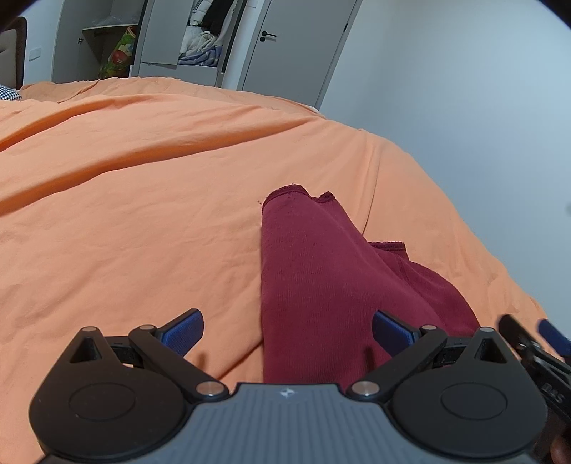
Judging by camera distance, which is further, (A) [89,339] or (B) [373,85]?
(B) [373,85]

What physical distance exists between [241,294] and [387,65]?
96.29 inches

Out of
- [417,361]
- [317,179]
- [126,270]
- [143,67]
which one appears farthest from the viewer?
[143,67]

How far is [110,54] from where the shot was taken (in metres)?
1.64

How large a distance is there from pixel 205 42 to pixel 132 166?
2.32 metres

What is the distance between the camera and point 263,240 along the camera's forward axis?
0.23 meters

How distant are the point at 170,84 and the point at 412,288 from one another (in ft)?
4.18

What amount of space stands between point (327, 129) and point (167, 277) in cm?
53.3

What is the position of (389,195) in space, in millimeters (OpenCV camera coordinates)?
(180, -83, 424)

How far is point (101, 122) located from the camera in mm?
331

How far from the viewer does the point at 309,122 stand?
1.907 feet

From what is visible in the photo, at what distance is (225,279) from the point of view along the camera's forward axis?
0.659 feet

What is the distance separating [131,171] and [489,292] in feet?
1.72

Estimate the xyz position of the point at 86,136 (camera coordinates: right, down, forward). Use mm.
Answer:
(-297, -160, 287)

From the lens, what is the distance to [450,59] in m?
1.14

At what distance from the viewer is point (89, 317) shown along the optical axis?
14.1cm

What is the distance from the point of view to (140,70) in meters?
1.74

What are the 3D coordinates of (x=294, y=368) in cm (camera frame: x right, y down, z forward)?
(0.5, 7.5, 14.6)

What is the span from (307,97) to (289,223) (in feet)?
8.22

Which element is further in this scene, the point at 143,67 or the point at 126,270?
the point at 143,67

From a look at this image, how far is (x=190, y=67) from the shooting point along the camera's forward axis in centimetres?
184.4

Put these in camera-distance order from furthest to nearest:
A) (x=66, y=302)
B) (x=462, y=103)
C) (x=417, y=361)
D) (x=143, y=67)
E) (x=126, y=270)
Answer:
(x=143, y=67)
(x=462, y=103)
(x=126, y=270)
(x=66, y=302)
(x=417, y=361)

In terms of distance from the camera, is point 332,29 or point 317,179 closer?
point 317,179
